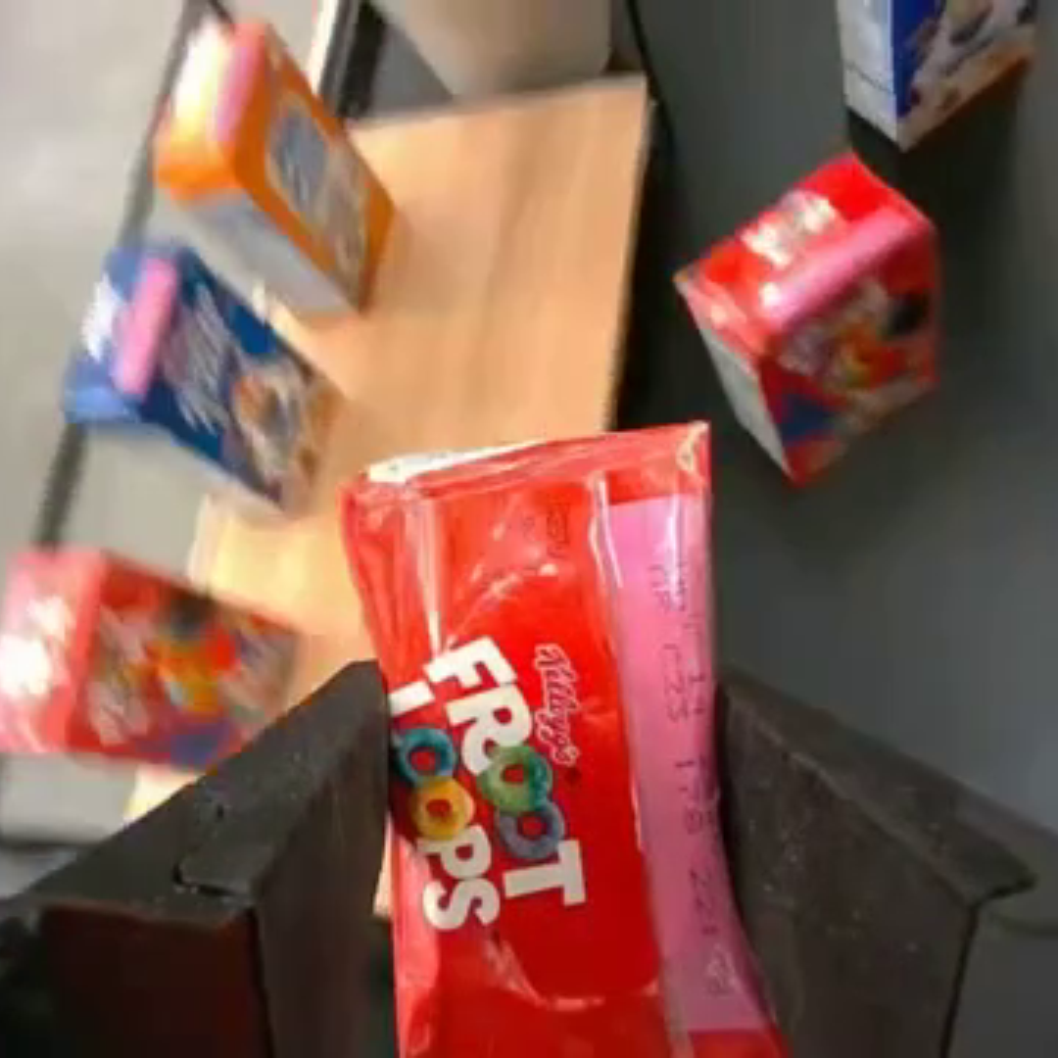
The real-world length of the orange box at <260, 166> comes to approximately 12.6 cm.
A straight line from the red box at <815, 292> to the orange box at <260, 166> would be 23.5 cm long.
